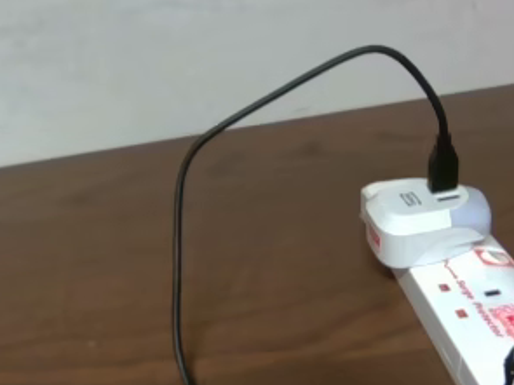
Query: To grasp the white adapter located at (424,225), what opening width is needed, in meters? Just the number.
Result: 0.077
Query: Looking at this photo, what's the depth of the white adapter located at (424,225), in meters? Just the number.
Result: 0.341
